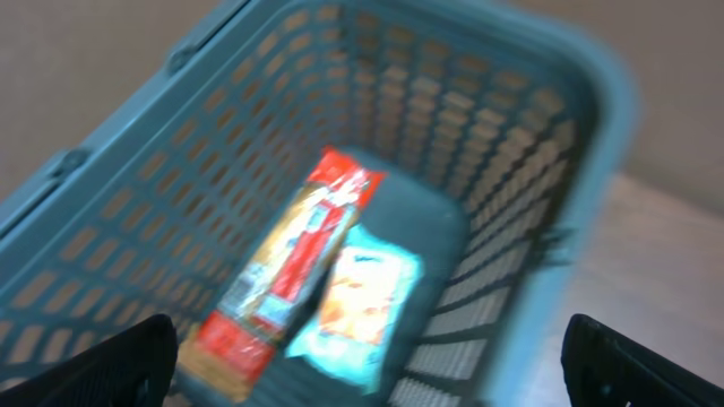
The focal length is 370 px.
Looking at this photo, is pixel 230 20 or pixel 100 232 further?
pixel 230 20

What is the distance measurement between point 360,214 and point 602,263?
0.33m

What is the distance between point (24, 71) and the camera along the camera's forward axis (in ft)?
1.96

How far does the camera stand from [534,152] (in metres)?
0.32

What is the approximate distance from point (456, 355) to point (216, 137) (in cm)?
26.1

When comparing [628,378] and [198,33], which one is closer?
[628,378]

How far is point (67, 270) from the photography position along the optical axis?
25.3 cm

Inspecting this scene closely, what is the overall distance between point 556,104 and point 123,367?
30.4 centimetres

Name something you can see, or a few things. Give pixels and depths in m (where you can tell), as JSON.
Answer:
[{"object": "long red snack packet", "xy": [296, 258], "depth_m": 0.417}, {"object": "grey plastic mesh basket", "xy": [509, 124]}]

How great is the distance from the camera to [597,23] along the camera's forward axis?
40.2 cm

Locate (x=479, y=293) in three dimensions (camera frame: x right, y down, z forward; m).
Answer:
(0.090, 0.069, 0.285)

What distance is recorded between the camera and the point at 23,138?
54.7 centimetres

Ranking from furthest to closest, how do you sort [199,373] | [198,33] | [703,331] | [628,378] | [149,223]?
[703,331], [199,373], [149,223], [198,33], [628,378]

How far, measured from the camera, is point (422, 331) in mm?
413

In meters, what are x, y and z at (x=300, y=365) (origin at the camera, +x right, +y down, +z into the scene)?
(-0.070, 0.179, 0.407)

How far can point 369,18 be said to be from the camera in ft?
1.07

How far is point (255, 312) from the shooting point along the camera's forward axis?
0.40m

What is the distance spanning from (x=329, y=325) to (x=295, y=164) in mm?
228
